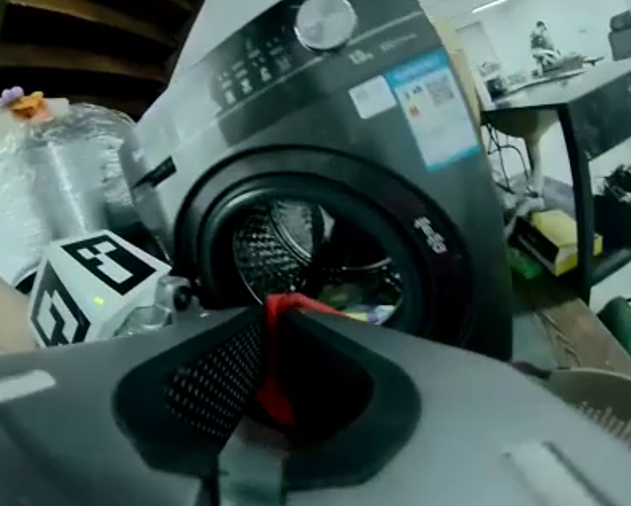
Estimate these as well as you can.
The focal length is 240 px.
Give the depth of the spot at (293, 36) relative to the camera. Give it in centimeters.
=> 18.7 centimeters.
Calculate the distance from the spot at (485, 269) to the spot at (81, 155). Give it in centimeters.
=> 80.7 centimeters.
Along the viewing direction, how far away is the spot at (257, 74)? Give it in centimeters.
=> 21.5 centimeters.
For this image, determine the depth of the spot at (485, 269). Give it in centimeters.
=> 26.8 centimeters.
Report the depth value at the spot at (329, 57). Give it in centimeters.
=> 19.2 centimeters.
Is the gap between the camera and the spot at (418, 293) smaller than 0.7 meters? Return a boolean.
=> True
